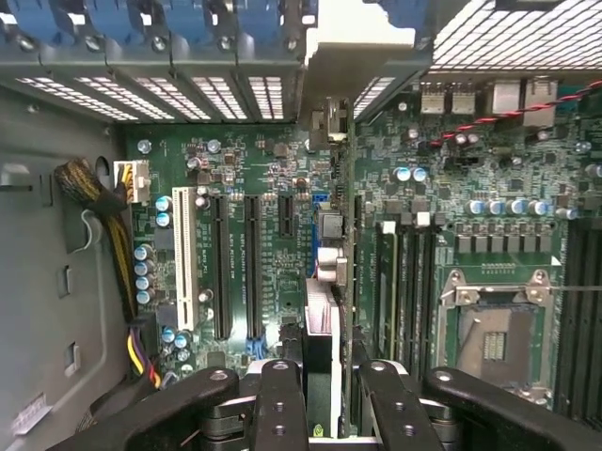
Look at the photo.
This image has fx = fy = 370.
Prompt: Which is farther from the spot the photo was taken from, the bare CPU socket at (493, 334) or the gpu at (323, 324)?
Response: It would be the bare CPU socket.

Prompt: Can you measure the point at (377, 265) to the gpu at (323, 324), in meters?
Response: My estimate is 0.116 m.

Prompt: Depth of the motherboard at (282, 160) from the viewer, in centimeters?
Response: Roughly 22.6 cm.

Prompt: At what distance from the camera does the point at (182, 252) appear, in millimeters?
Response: Estimated at 219 mm.

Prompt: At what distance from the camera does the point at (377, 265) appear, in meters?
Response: About 0.231 m.

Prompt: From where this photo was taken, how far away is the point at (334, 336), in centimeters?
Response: About 12.0 cm from the camera.

